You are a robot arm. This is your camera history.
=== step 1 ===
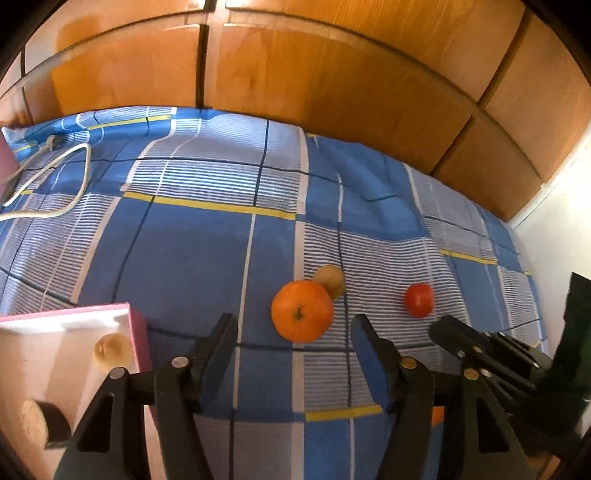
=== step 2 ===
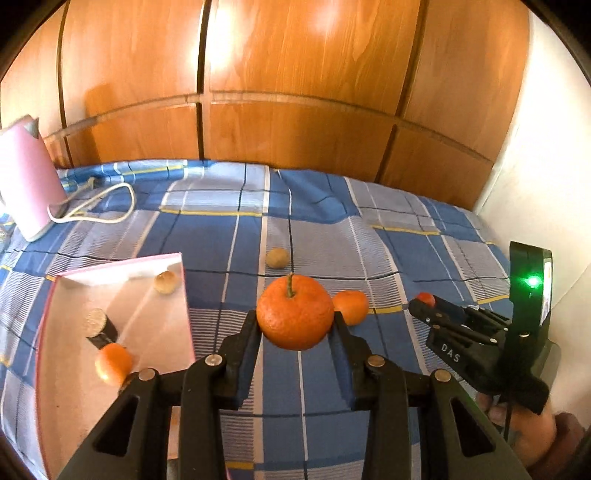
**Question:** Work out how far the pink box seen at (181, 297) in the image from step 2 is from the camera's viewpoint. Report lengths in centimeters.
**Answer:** 21.7

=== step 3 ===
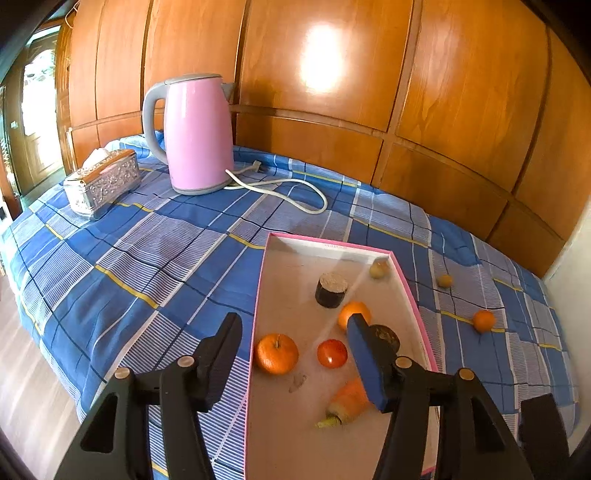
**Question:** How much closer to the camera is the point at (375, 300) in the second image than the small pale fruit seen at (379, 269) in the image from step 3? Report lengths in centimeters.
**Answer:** 4.4

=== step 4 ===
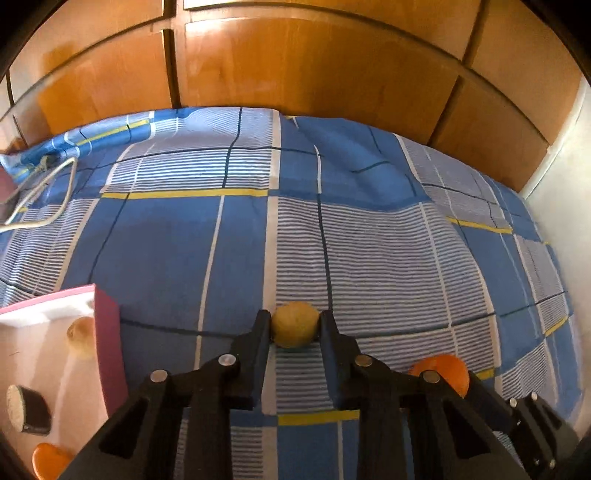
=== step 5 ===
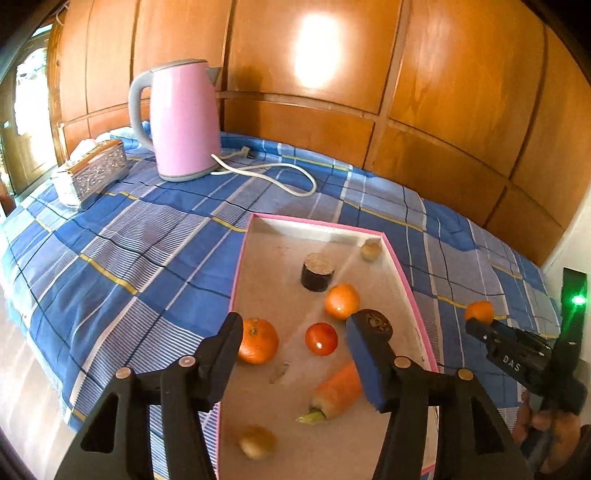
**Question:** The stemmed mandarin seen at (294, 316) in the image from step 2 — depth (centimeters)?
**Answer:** 9.7

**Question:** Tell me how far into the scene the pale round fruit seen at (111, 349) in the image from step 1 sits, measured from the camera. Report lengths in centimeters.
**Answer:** 8.9

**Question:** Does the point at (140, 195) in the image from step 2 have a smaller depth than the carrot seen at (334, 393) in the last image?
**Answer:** no

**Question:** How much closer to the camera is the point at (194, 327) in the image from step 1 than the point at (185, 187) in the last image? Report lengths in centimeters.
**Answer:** 23.4

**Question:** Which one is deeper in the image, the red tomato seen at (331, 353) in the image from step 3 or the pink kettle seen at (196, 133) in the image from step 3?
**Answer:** pink kettle

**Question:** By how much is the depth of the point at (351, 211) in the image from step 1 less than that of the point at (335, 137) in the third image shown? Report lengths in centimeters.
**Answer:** 25.1

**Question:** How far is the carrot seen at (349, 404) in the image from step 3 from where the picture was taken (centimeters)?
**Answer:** 15.0

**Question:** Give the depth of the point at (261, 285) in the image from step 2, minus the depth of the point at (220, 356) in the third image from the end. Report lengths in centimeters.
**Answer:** 17.2

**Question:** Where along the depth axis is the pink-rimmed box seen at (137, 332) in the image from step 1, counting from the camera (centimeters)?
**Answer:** 9.9

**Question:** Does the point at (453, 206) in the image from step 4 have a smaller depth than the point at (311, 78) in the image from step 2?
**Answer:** yes

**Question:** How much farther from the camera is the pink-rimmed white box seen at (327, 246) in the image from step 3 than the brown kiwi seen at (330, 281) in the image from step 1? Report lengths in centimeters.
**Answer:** 15.8

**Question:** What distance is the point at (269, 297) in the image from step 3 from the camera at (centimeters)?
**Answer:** 25.2

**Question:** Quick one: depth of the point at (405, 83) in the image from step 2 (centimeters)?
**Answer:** 30.7

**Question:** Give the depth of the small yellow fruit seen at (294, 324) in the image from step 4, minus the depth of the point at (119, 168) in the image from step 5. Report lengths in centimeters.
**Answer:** -26.2

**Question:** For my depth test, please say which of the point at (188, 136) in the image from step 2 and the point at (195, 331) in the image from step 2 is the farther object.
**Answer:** point at (188, 136) in the image from step 2

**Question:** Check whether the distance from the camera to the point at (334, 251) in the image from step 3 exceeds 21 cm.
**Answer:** yes

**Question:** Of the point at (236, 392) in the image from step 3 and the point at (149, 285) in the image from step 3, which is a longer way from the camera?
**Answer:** point at (149, 285) in the image from step 3

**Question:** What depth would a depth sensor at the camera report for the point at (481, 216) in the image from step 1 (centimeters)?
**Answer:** 29.8

